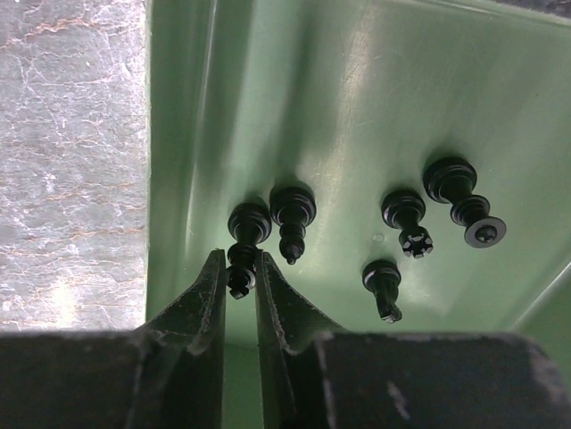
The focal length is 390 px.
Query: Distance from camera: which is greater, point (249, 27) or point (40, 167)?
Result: point (40, 167)
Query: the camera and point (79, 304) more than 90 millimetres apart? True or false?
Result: true
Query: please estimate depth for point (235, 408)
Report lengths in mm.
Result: around 199 millimetres
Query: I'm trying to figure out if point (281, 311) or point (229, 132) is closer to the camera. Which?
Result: point (281, 311)
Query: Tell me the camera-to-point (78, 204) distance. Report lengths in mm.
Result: around 170 millimetres
